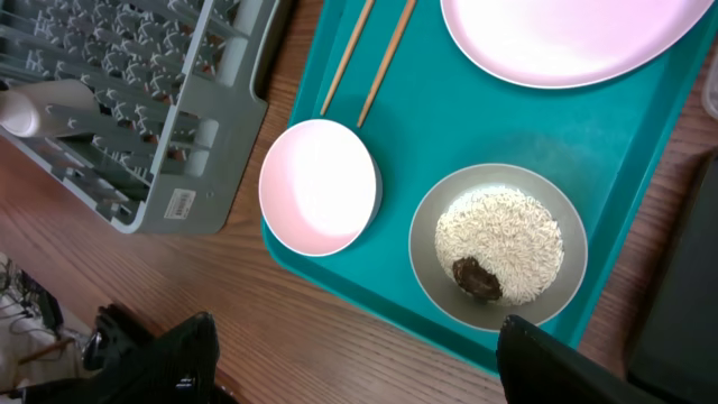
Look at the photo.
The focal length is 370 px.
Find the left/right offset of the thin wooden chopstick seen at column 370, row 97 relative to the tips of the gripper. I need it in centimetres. right 1.2
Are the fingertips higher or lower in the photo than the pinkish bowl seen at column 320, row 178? Lower
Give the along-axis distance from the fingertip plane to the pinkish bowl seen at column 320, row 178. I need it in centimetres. 26.3
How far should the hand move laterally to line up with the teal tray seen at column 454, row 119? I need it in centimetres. right 8.4
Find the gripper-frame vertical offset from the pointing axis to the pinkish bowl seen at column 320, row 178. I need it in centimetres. down 5.8
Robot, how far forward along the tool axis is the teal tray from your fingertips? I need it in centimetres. 24.3
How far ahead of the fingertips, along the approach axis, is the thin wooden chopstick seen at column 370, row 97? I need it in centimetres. 28.0
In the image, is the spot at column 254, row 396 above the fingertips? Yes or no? No
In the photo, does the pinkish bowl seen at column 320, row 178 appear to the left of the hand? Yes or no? Yes
